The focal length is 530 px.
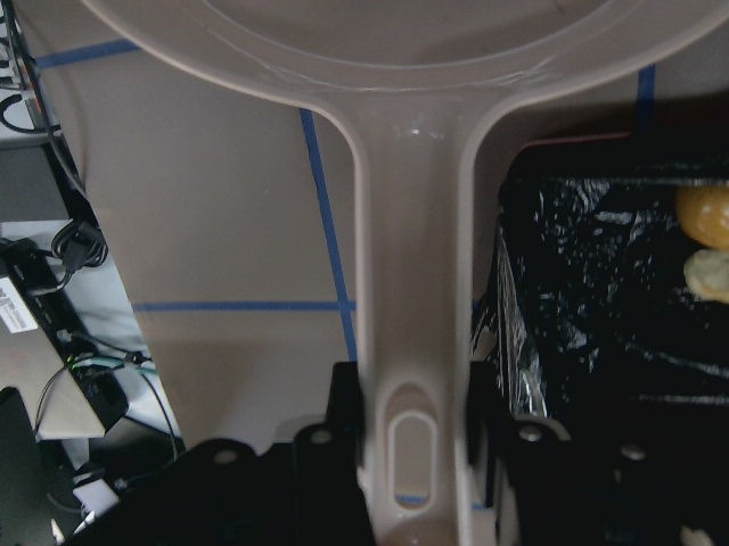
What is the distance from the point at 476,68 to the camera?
0.18m

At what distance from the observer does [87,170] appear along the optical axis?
51.4 cm

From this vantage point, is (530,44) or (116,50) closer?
(530,44)

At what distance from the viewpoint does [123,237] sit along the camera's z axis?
1.790ft

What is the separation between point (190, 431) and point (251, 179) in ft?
1.25

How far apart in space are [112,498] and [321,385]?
1.463 feet

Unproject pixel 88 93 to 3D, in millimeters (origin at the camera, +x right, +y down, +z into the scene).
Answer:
(-253, -157, 471)

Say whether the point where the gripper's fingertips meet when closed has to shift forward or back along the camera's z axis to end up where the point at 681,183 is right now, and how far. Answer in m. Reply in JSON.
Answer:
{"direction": "forward", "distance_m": 0.175}

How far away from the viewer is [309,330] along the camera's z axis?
0.55 metres

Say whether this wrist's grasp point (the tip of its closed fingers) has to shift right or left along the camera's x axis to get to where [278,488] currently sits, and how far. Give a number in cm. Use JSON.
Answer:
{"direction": "left", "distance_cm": 3.0}

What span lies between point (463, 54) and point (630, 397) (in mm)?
344

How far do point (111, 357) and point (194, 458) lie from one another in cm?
67.3

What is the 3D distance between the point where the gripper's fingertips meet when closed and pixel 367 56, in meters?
0.12

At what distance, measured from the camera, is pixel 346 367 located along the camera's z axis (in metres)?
0.15

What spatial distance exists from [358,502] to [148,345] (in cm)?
60.5

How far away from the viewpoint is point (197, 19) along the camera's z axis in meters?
0.18

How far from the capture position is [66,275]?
62.7cm

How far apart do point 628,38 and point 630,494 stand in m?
0.13

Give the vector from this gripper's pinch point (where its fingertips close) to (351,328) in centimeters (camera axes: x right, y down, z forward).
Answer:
(-3.4, 1.9, 37.5)

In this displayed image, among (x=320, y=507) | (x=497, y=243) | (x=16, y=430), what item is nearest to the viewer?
(x=320, y=507)

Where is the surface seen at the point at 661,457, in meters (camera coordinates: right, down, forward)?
(0.055, 0.036, 0.102)

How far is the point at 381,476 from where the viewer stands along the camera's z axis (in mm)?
155

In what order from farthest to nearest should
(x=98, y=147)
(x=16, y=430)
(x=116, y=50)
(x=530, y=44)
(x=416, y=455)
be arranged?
1. (x=16, y=430)
2. (x=98, y=147)
3. (x=116, y=50)
4. (x=530, y=44)
5. (x=416, y=455)

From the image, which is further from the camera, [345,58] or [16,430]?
[16,430]

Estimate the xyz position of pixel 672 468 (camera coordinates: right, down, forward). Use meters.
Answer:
(0.055, 0.036, 0.098)

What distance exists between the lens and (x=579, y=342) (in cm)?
41.9

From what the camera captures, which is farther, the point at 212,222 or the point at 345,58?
the point at 212,222
